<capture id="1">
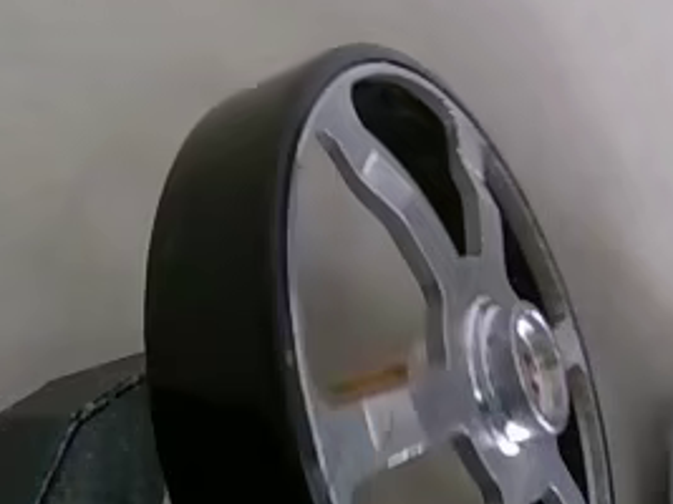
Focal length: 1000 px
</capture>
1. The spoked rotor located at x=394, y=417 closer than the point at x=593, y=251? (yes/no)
Yes
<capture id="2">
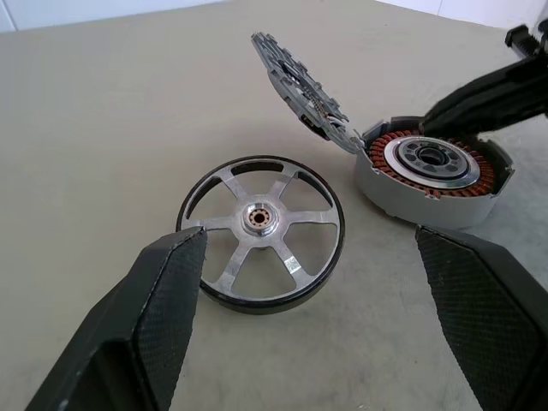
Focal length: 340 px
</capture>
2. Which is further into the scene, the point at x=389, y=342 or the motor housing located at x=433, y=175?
The motor housing located at x=433, y=175
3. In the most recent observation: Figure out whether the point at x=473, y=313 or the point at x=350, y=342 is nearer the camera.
The point at x=473, y=313
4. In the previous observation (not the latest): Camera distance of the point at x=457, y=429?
Approx. 10.8cm
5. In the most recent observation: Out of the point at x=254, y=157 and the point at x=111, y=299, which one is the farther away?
The point at x=254, y=157
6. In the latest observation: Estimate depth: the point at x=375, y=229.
Approx. 20.7cm
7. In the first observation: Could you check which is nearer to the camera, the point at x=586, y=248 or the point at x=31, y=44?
The point at x=31, y=44
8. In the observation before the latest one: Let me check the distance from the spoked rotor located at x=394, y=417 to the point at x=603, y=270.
Approx. 12.0cm
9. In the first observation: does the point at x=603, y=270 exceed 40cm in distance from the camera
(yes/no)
No
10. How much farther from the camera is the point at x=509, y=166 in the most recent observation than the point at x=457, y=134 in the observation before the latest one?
6.5cm
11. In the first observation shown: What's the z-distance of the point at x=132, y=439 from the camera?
Approx. 8.7cm
